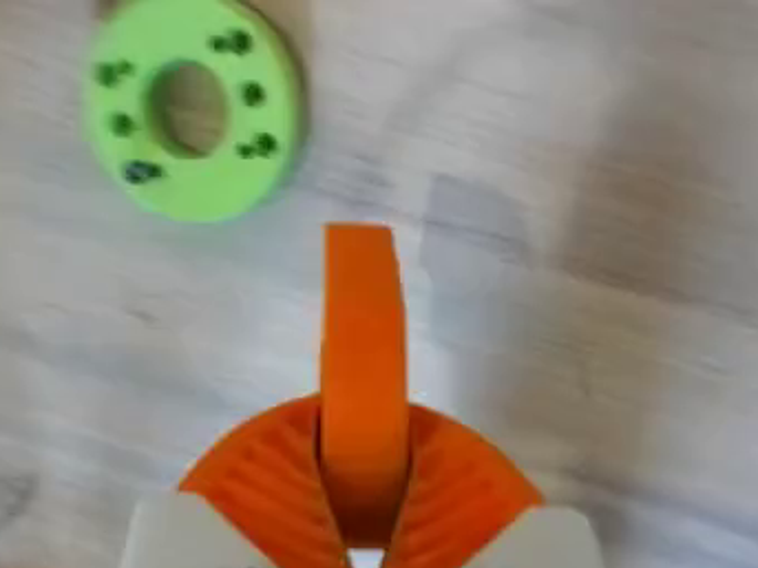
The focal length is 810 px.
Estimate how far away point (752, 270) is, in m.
0.323
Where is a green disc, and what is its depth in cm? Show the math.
Position in the image: (164, 34)
Endpoints: (85, 110), (301, 110)
Apparent size = 301 − 85 = 216 px
Physical size ≈ 9.0 cm
Distance from the camera = focal length × physical size ÷ apparent size = 810 × 9.0 ÷ 216 = 33.8 cm
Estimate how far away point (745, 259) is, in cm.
32.3
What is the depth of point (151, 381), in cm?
39.0
